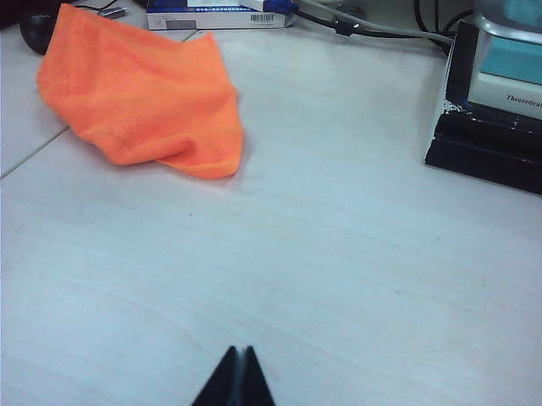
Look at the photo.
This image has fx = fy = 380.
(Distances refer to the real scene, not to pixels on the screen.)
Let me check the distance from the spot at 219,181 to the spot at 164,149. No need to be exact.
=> 5cm.
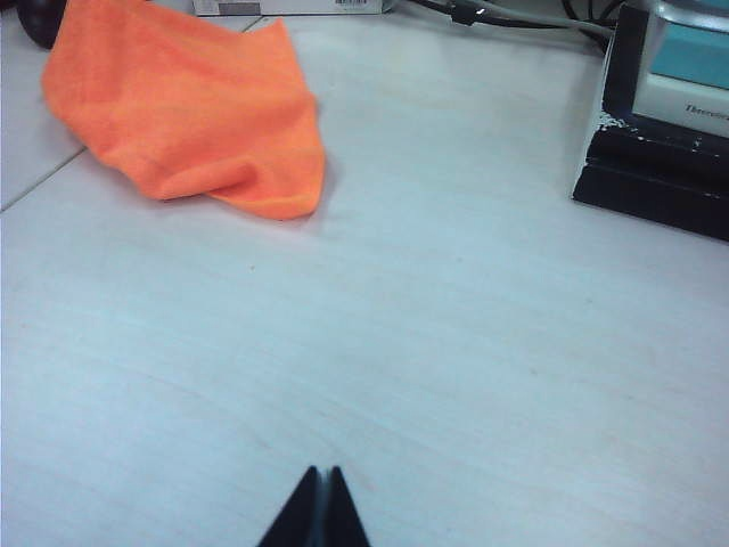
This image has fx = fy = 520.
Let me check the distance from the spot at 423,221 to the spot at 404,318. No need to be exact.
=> 8cm.
